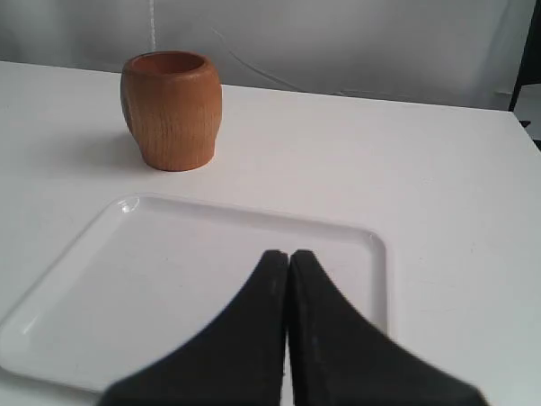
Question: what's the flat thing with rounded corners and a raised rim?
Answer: A tray

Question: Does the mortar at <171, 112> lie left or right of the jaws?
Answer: left

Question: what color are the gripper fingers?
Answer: Black

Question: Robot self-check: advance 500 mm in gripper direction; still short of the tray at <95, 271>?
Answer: no

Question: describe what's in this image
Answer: A wrist or gripper camera view of a white table holding an empty white tray and a brown wooden-looking pot, with dark gripper fingers in the foreground.

